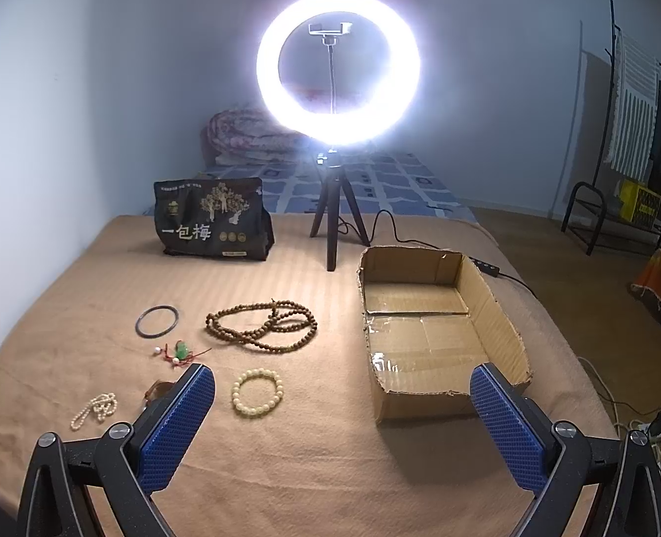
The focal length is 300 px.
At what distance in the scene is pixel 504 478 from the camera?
20.6 cm

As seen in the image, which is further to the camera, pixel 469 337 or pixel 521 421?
pixel 469 337

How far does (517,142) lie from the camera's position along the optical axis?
153.5cm

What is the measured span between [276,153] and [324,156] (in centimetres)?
80.1

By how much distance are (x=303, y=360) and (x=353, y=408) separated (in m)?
0.087

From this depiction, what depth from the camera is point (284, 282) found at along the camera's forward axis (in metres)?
0.484

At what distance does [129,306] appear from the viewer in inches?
16.37

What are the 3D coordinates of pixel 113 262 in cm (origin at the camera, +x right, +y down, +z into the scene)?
(-45.9, -1.6, 52.6)

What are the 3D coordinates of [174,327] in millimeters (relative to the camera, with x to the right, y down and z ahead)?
(-222, 82, 385)

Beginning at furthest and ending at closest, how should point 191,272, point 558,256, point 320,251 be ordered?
1. point 558,256
2. point 320,251
3. point 191,272

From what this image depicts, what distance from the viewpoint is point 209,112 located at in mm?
1121

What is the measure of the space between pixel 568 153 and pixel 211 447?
2.353m

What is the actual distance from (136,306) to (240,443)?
30.2 centimetres

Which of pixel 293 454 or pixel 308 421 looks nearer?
pixel 293 454

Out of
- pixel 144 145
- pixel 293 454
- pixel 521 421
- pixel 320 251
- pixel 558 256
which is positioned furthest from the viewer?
pixel 558 256

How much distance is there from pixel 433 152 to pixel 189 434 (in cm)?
184.4

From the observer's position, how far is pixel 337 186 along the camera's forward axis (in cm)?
50.6

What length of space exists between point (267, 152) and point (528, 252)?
1.348 metres

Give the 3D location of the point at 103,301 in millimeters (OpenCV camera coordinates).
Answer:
(-394, 53, 419)

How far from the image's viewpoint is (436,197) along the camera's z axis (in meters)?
0.934

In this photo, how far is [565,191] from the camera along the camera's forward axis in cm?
164.7

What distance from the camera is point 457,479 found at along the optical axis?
0.216 metres

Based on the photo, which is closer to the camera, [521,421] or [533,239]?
[521,421]
